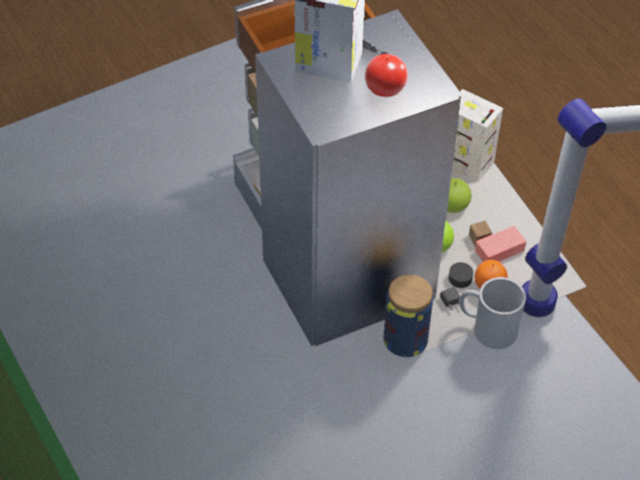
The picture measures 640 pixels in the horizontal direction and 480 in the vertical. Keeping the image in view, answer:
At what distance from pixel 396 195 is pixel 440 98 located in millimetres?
202

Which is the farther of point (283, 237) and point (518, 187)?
point (518, 187)

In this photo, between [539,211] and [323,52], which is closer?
[323,52]

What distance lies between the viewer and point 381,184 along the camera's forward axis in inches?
88.34

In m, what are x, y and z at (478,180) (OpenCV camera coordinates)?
(0.322, -0.121, 2.776)

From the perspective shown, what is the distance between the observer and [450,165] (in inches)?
90.43

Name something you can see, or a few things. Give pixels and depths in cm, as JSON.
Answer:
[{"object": "cap", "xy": [460, 275], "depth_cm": 260.2}]

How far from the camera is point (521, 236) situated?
2651mm

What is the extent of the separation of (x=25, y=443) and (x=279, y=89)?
27.37 inches

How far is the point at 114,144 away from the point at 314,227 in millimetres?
737

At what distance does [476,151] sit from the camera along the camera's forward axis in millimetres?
2720

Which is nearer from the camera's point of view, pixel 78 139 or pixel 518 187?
pixel 78 139

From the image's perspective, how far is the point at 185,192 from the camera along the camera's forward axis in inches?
108.51

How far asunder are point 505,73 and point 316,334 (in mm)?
1855

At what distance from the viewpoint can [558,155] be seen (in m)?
3.918

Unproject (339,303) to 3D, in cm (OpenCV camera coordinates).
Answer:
(3.5, 11.4, 245.1)

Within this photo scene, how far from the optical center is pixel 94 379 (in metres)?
2.475

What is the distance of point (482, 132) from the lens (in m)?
2.671
